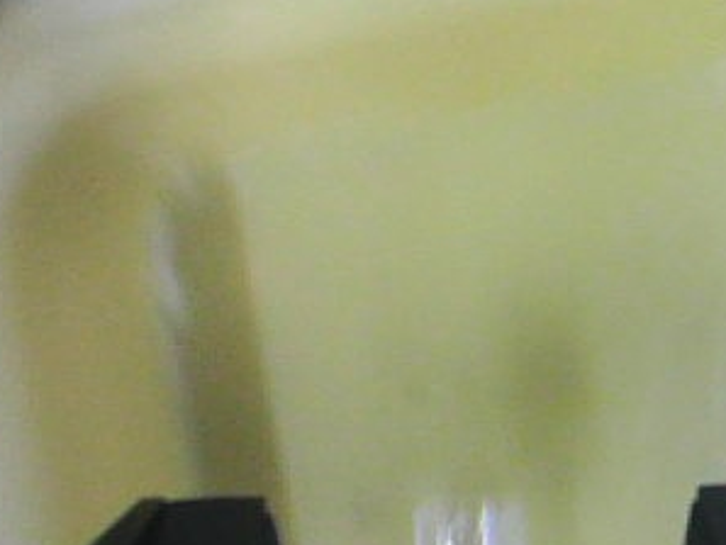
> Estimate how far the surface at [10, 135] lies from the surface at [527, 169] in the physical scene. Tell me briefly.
roughly 7.0 cm
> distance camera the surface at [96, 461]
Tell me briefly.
Close to 16.1 cm.
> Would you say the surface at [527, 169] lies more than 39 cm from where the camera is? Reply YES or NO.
NO
